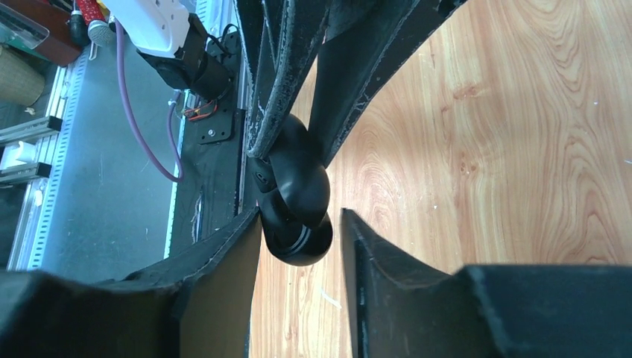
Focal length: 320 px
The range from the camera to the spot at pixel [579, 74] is 0.33 meters.
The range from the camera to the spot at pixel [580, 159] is 0.31 meters.
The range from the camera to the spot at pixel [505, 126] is 0.34 meters.
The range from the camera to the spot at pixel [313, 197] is 0.11 meters.
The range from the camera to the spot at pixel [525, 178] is 0.32 meters.
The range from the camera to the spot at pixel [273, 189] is 0.13 meters.
